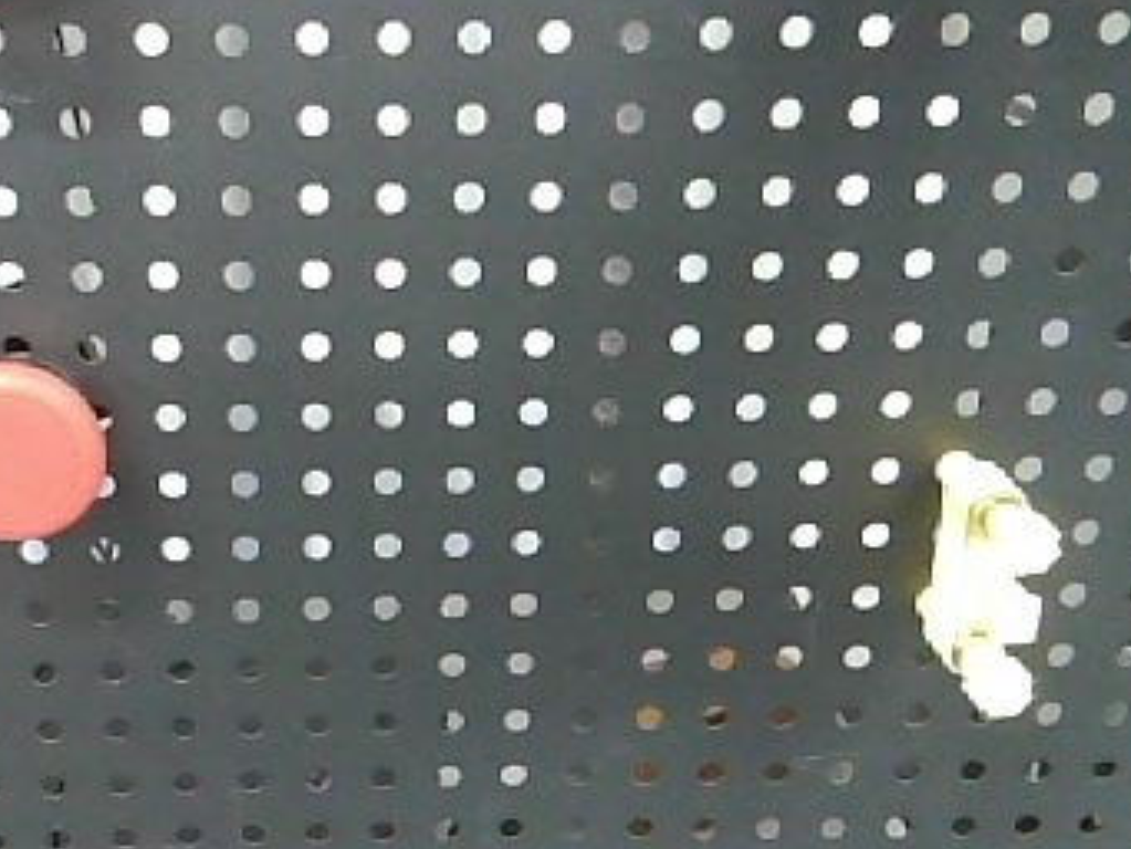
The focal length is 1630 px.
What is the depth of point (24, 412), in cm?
32.6
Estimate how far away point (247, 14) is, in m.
0.317
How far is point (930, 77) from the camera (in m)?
0.328
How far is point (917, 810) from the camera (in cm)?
40.3
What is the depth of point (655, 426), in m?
0.356
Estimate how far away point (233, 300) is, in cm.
34.2
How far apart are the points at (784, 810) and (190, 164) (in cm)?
21.1
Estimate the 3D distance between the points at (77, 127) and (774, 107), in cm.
14.0
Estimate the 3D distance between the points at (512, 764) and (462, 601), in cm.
4.6
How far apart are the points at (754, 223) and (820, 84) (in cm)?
3.0
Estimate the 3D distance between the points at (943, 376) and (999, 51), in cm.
6.9
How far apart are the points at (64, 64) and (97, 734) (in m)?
0.153
